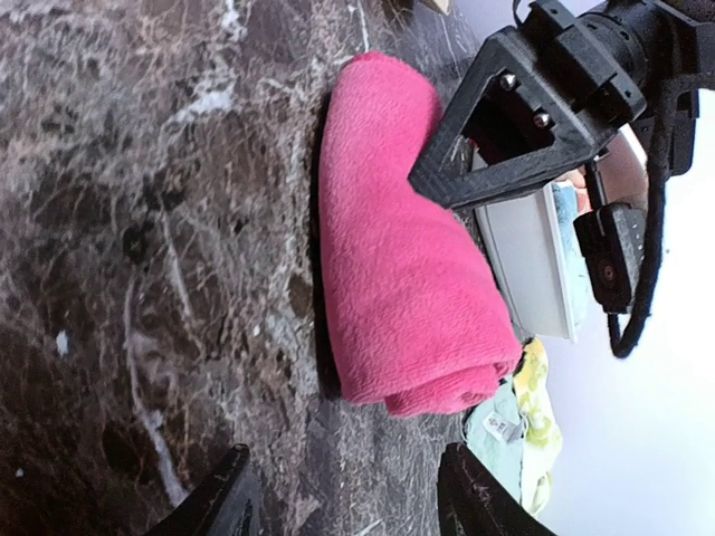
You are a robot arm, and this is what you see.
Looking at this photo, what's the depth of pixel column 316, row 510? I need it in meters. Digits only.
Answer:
0.133
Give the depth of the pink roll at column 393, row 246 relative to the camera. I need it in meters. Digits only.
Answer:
0.131
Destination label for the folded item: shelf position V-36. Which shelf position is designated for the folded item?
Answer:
V-36
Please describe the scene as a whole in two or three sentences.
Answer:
A pink cloth, rolled or folded into a bundle, lies on a dark brown marbled surface with pale veins. A black mechanical gripper with a cable is close to it, and two dark fingertips appear at the lower edge of the image. In the background there are a white container holding items, other light-coloured cloths and a pale wall.
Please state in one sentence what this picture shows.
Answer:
The picture shows a pink rolled or folded cloth on a dark marbled surface, with black robotic gripper parts close to it.
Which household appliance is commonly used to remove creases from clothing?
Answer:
An iron
